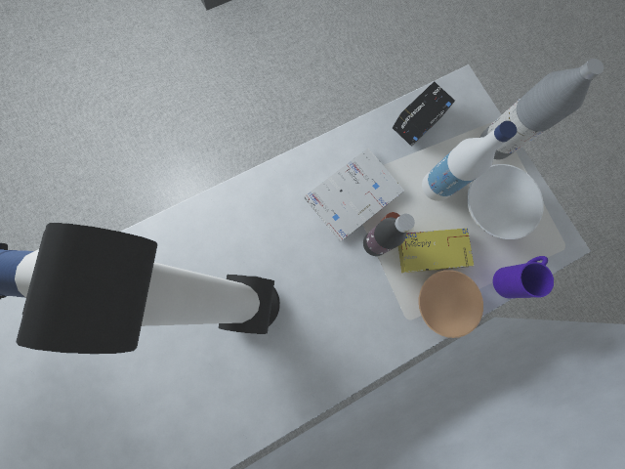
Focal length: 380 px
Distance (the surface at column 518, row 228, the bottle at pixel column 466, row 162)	28.3 cm
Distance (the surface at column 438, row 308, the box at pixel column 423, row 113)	44.7 cm
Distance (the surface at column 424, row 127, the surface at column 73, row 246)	75.9 cm
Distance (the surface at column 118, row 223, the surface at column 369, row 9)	147.3 cm
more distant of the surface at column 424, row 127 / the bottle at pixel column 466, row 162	The surface at column 424, row 127
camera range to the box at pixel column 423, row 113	86.7 cm
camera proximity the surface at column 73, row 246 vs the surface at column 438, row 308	The surface at column 73, row 246
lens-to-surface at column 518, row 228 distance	88.6 cm
